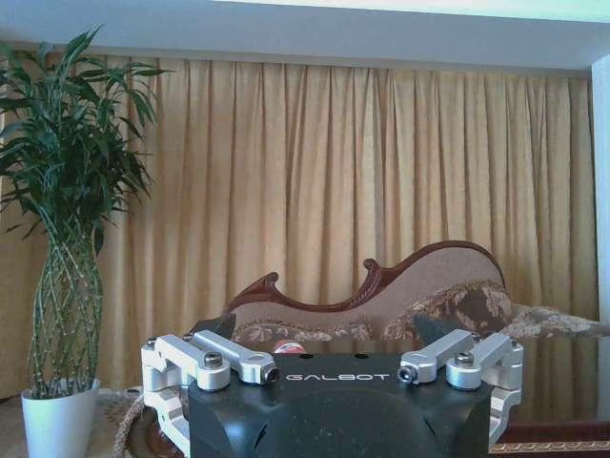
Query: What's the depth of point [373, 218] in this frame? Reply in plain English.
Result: Point [373, 218] sits 105.3 in from the camera.
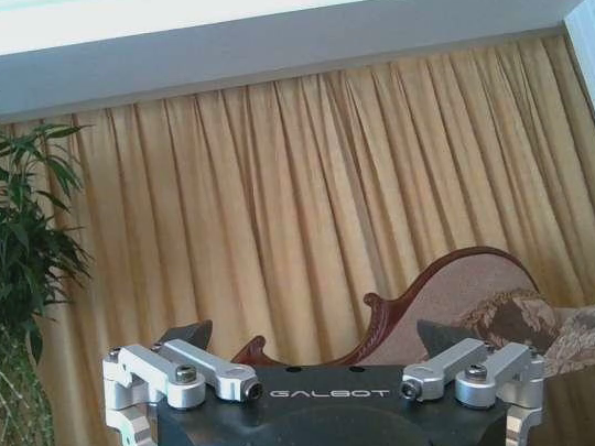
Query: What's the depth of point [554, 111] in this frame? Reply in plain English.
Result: Point [554, 111] sits 114.8 in from the camera.
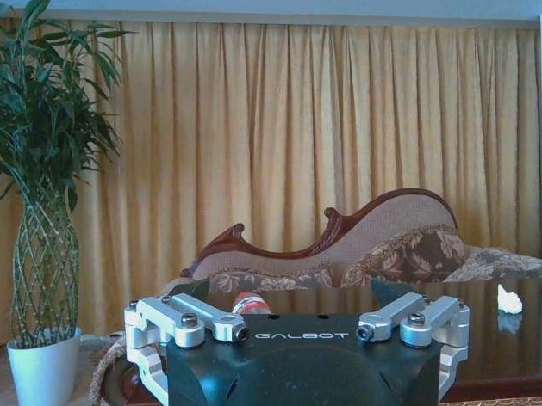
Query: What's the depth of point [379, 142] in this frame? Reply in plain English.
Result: Point [379, 142] sits 105.4 in from the camera.
